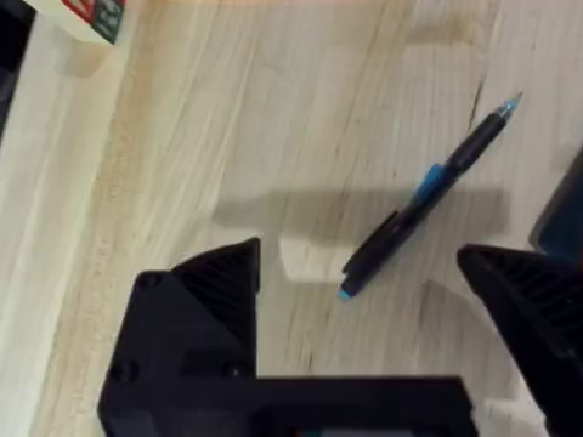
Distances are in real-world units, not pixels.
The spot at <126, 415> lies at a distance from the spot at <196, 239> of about 18.4 cm.
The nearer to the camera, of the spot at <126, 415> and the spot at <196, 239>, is the spot at <126, 415>.
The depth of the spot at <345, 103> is 27.4 cm.
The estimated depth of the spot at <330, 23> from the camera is 28.1 cm.
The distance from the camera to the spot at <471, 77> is 26.3 cm.
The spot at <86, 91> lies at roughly 30.7 cm from the camera.
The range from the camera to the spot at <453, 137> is 26.1 cm.
